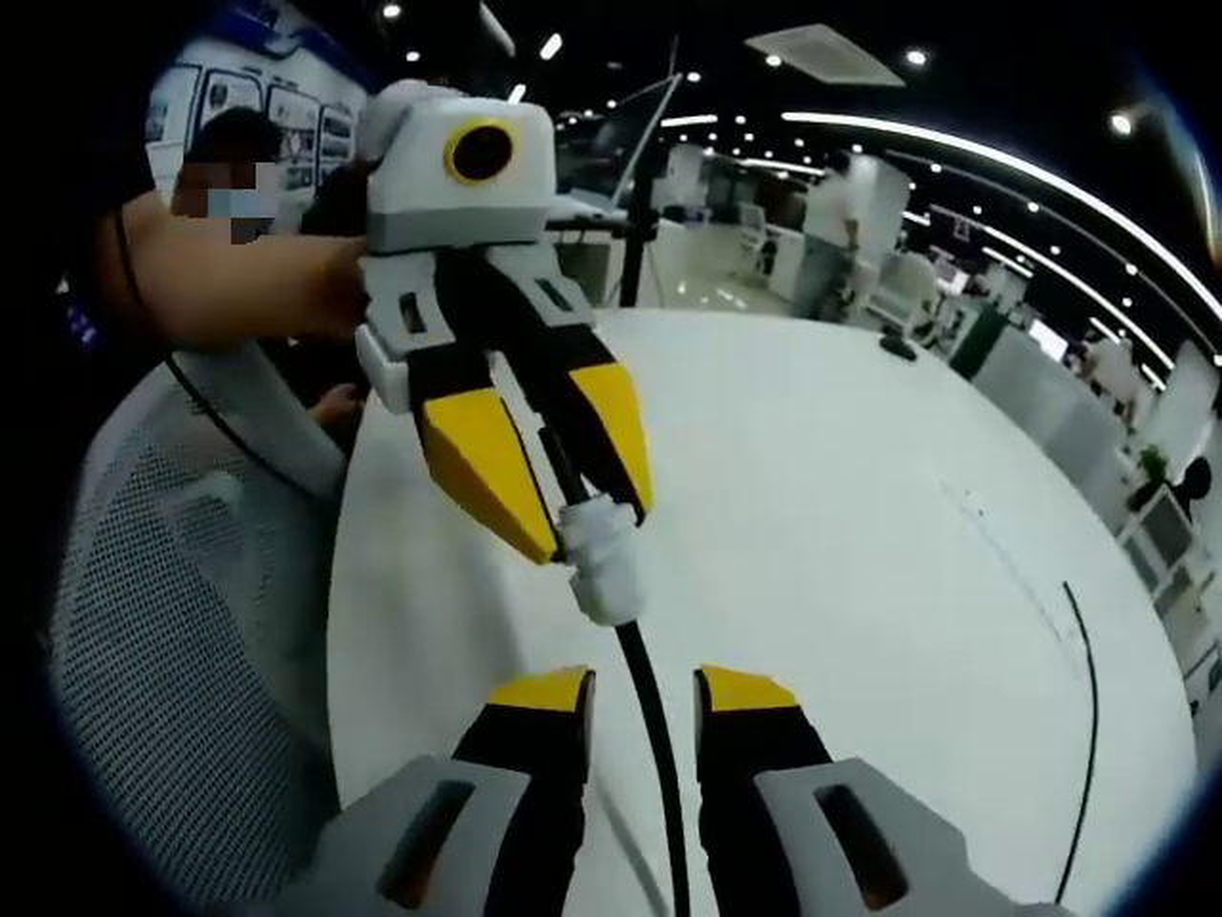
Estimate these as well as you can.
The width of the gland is 0.6 inches.
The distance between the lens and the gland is 3.7 inches.
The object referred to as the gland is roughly 1.3 inches long.
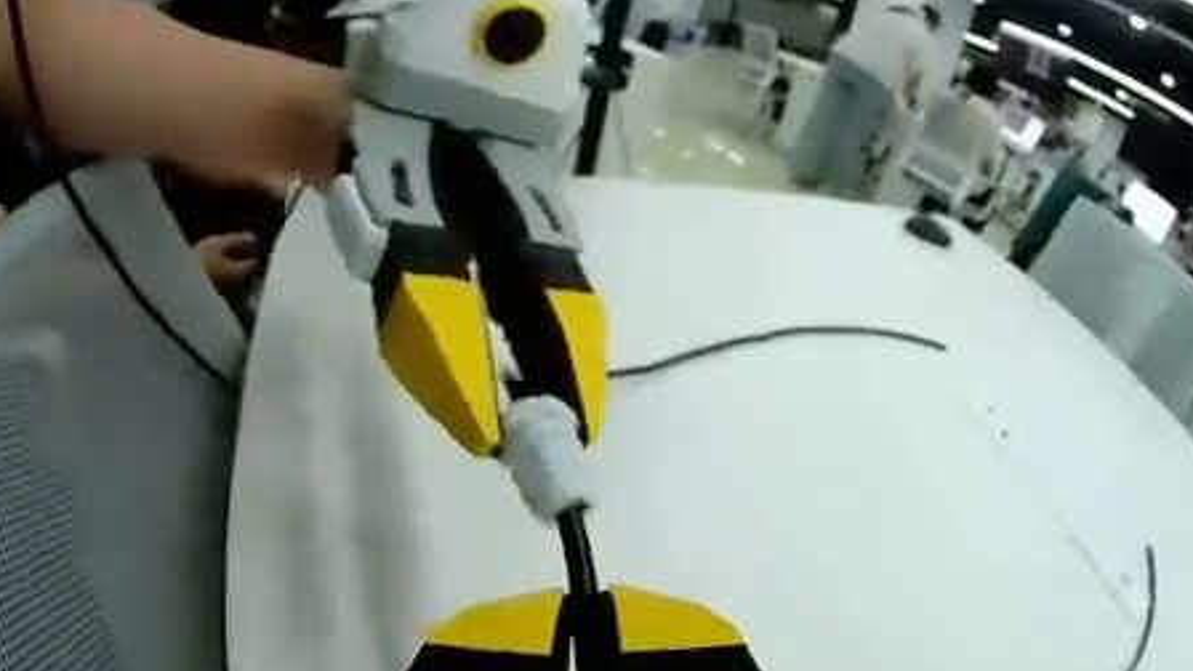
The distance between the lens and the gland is 5.1 inches.
